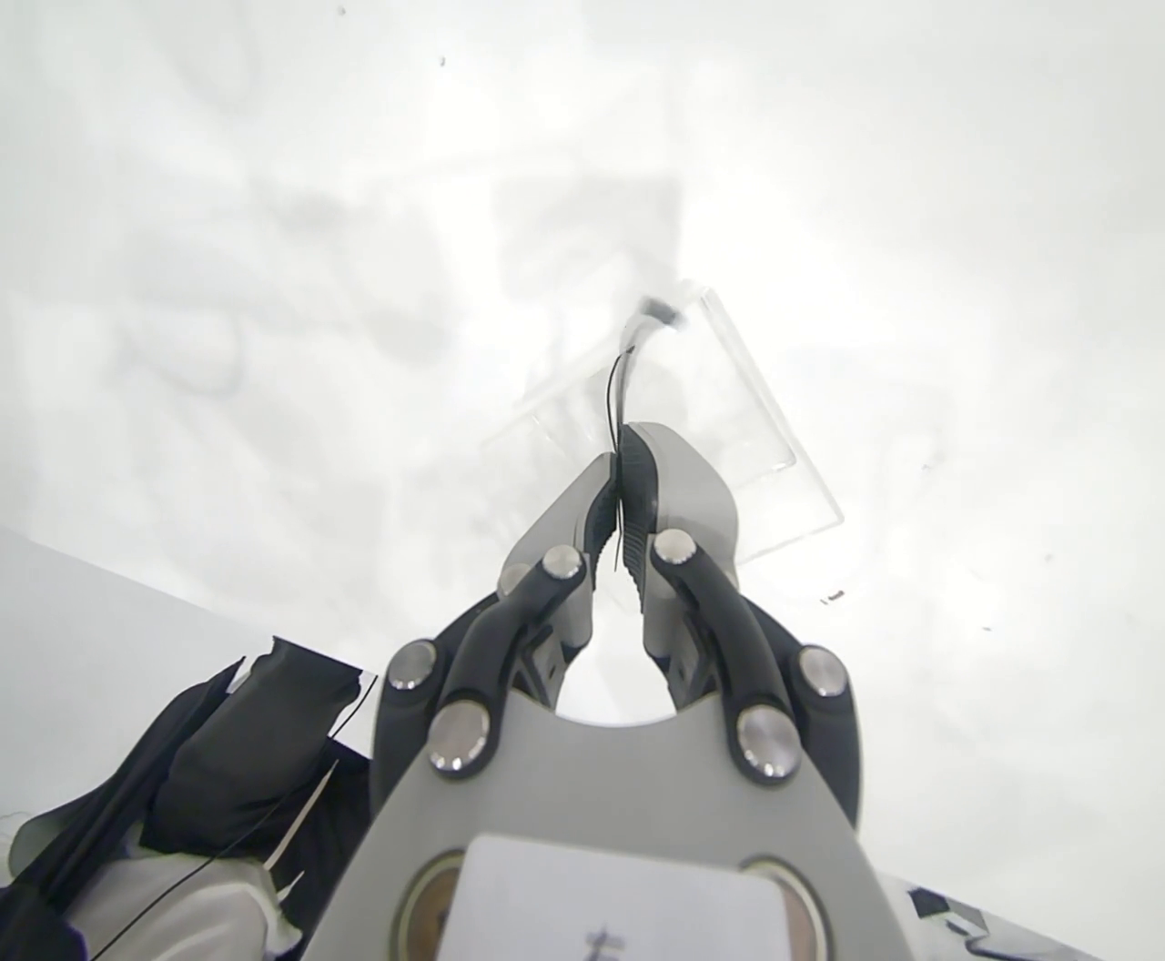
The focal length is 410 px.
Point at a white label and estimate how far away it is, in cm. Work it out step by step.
Pixel: (528, 899)
Edge pixels: (454, 898), (782, 898)
Span in the image = 782 - 454 = 328 px
Real span ≈ 3.7 cm
Depth = focal length × real span / span in the image = 410 × 3.7 / 328 = 4.6 cm
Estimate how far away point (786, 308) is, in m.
0.152
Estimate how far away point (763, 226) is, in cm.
14.2
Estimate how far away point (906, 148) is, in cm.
13.0
